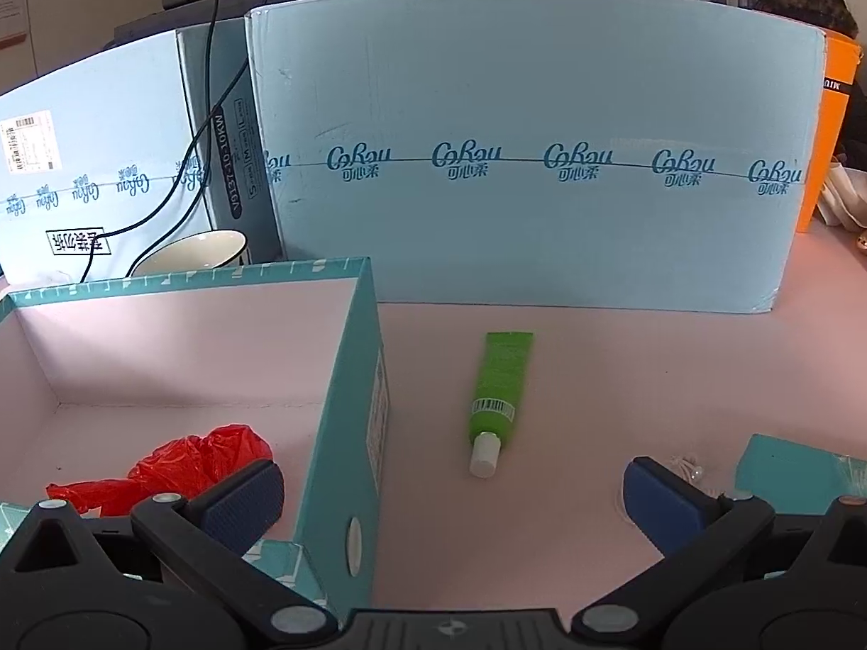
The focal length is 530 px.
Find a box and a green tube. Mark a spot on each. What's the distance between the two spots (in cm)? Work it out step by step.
Box: at (70, 381), depth ≈ 35.0 cm
Green tube: at (496, 404), depth ≈ 34.5 cm
Gap in the image plane ≈ 33.9 cm
Depth gap = 35.0 − 34.5 = 0.5 cm
Total distance = √(gap in the image plane² + depth gap²) = √(33.9² + 0.5²) = 33.9 cm
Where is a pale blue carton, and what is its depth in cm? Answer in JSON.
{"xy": [555, 144], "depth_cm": 37.8}
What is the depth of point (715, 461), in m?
0.312
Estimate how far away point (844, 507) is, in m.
0.079
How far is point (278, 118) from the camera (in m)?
0.383
